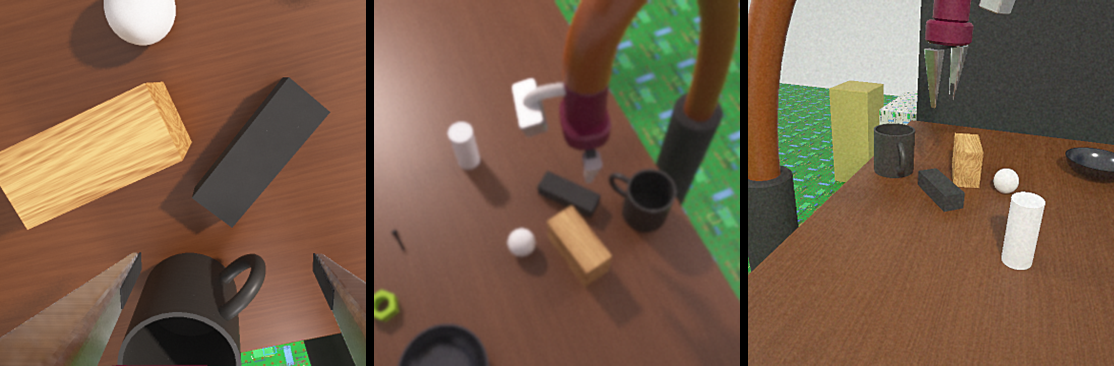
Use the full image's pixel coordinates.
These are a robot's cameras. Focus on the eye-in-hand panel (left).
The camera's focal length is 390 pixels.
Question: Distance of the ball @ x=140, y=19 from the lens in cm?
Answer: 22.9

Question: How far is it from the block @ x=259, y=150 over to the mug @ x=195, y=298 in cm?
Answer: 10.2

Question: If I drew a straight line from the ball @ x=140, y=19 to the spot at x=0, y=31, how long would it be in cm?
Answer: 11.0

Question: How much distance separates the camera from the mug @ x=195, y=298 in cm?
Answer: 24.6

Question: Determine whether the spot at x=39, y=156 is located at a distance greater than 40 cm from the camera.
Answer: No

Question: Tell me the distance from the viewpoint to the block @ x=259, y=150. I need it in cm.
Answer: 25.4

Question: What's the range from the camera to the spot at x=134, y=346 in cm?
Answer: 27.3

